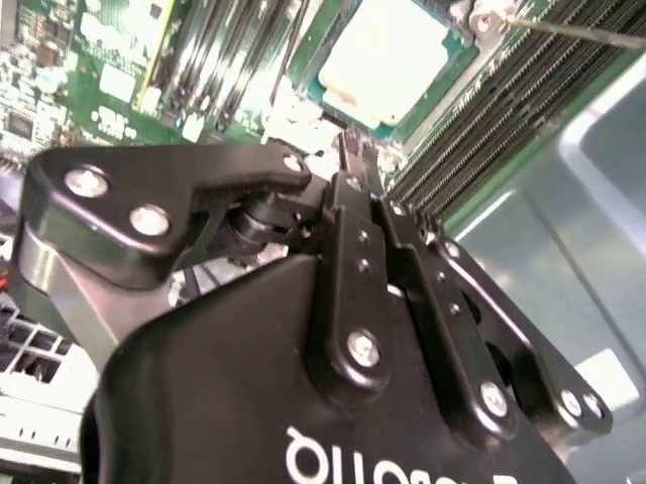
(1) Could you work out the distance between the surface at (339, 394) and the surface at (636, 380)? [mm] Reply in plain English.
Solution: That's roughly 113 millimeters.
(2) Could you work out the distance between the surface at (62, 34) and the surface at (51, 135)? [mm] Reply in plain English.
Solution: That's roughly 52 millimeters.
(3) Could you work out the distance between the surface at (331, 399) and the surface at (605, 356)? [mm] Reply in plain English.
Solution: That's roughly 117 millimeters.
(4) What depth does the camera see the surface at (339, 394) at? [mm] Reply in plain English.
Solution: Somewhere near 64 millimeters.
(5) Please tell me the depth of the surface at (605, 356) as seen from the camera. [mm] Reply in plain English.
Solution: That's 133 millimeters.
(6) the depth at the surface at (331, 399)? [mm] Reply in plain English.
Solution: 65 millimeters or so.
